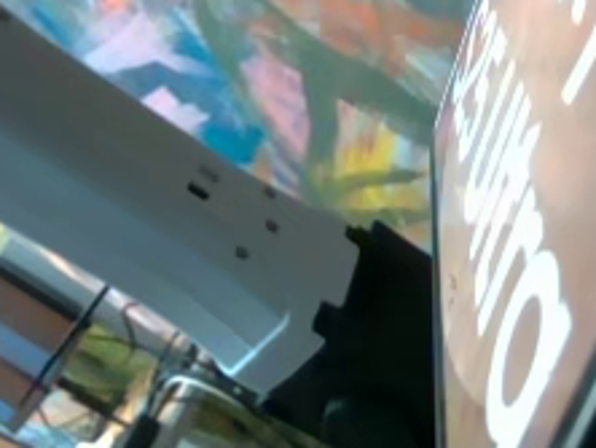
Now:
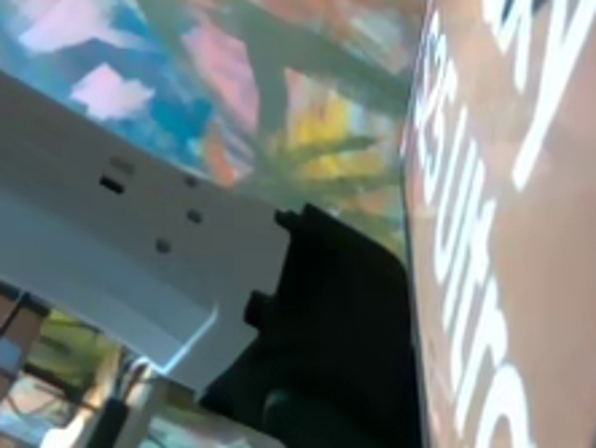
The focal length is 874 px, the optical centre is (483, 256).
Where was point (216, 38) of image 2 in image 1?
[273, 67]
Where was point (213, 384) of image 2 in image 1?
[277, 388]
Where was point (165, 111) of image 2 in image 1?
[217, 135]
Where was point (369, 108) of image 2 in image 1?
[415, 143]
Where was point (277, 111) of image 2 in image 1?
[327, 141]
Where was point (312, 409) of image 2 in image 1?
[371, 417]
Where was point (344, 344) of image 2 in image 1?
[405, 357]
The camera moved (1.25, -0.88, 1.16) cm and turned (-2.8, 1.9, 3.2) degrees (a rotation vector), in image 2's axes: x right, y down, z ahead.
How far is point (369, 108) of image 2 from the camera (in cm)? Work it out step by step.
In image 1: (415, 143)
Lens distortion: small
Without the rotation = (415, 143) rotated by (2.8, -1.9, -3.2) degrees = (378, 104)
Parallax in x = 378 - 369 = 9 px, too small to triangulate
Depth by eye ≈ 115.0 cm
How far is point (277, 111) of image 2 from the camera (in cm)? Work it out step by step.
In image 1: (327, 141)
Lens distortion: small
Without the rotation = (327, 141) rotated by (2.8, -1.9, -3.2) degrees = (288, 106)
Parallax in x = 288 - 277 = 11 px
Pixels from centre = 288 - 483 = -195 px
Depth = (focal length · move right - pixels from centre · move ahead) / parallax = (874 · 1.25 - (-195) · 1.16) / 11 = (1092.5 - (-226.2)) / 11 = 1318.7 / 11 = 119.9 cm
